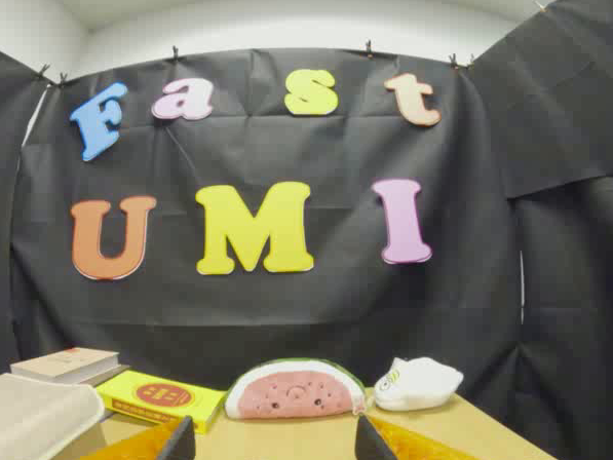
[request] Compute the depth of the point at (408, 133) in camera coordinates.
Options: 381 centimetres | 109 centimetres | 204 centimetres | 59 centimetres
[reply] 109 centimetres
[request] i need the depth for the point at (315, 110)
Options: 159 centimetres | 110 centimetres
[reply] 110 centimetres
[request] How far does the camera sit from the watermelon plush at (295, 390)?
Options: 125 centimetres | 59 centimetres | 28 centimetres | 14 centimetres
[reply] 59 centimetres
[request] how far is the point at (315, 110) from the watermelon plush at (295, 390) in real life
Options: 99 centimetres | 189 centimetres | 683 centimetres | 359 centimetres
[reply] 99 centimetres
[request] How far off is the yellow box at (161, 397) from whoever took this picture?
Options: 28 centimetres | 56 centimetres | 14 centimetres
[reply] 56 centimetres
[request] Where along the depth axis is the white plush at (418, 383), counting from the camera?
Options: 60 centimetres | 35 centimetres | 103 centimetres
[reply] 60 centimetres
